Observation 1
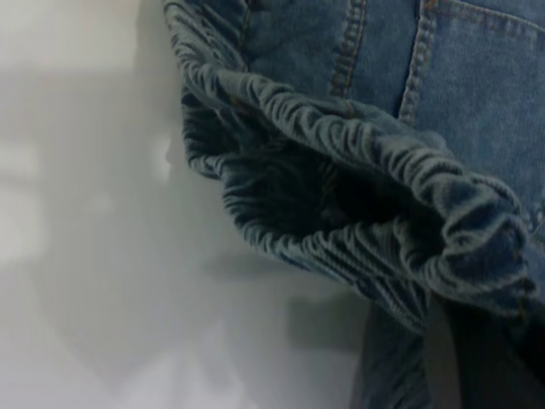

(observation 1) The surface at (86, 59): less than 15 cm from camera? no
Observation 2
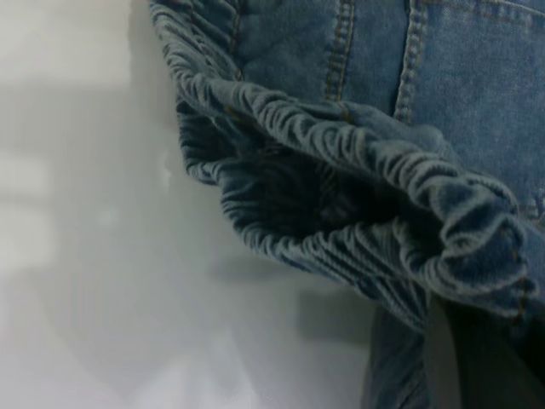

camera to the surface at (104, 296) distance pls Around 21.2 cm.
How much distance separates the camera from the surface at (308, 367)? Somewhere near 23.4 cm.
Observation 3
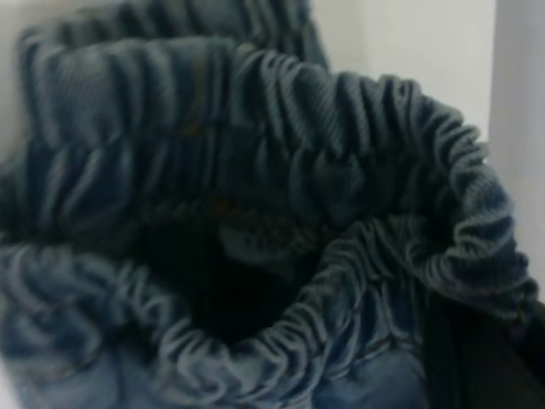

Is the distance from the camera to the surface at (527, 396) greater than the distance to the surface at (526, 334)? no
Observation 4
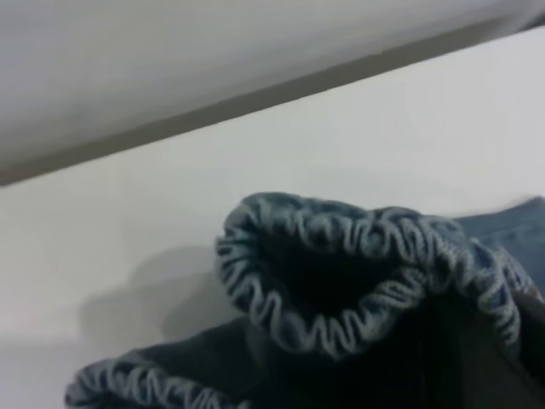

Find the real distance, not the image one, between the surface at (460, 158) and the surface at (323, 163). Just about 12.5 cm.
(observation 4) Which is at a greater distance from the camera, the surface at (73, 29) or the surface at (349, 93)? The surface at (349, 93) is the farther one.
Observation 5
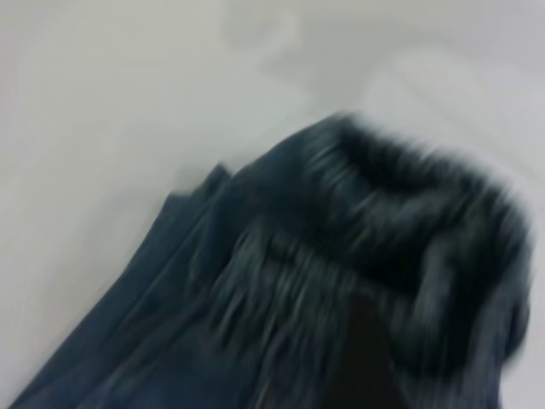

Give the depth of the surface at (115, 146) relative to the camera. It's 29.5 cm away.
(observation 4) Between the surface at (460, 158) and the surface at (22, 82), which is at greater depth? The surface at (460, 158) is more distant.
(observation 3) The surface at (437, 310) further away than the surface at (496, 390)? yes
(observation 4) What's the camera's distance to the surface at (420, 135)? It's roughly 43.1 cm from the lens.
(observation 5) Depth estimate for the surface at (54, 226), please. Looks like 27.3 cm.
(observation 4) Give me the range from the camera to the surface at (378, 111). Somewhere near 42.6 cm.
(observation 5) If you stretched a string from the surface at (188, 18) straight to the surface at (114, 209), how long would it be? ~14.2 cm
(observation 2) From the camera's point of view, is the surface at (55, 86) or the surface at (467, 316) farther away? Probably the surface at (55, 86).
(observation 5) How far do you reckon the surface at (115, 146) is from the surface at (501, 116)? It comes to 23.6 cm.
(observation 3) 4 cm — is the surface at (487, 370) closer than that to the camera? no
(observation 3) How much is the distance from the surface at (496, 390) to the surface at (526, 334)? 2.4 cm or so.
